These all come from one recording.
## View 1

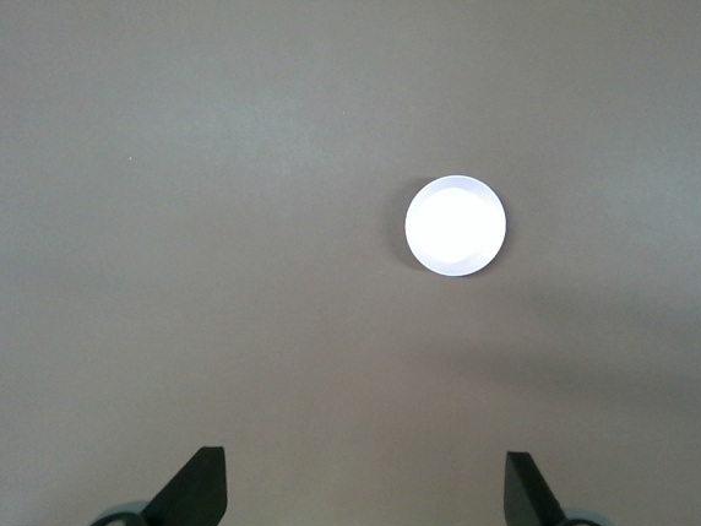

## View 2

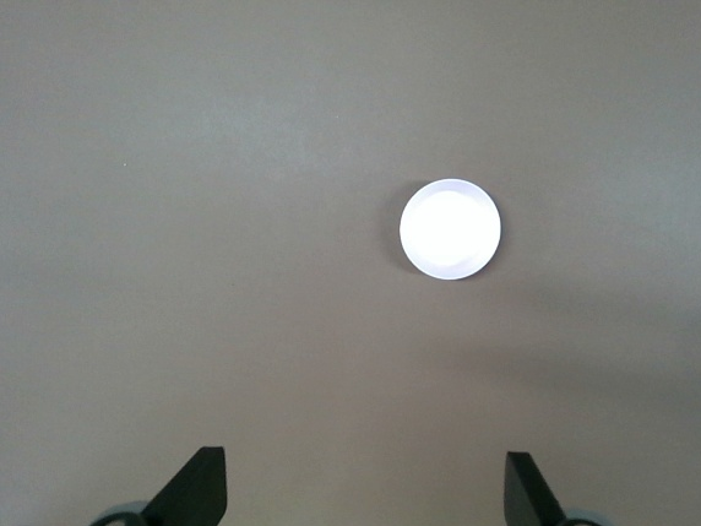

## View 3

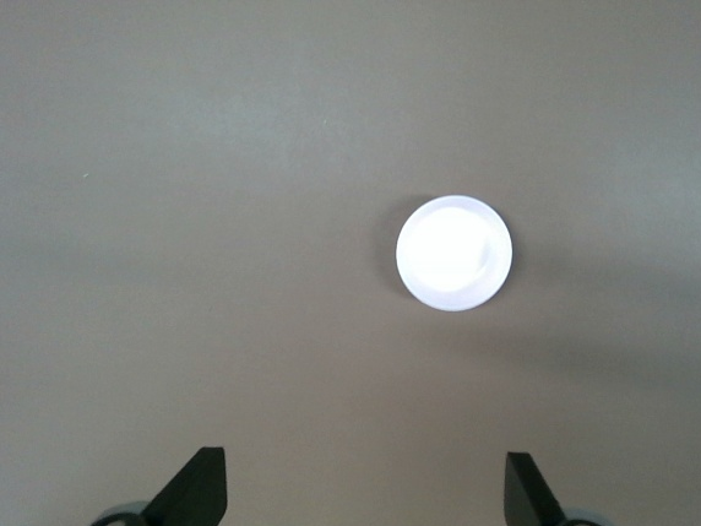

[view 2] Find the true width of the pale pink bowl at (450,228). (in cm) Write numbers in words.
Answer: twelve centimetres
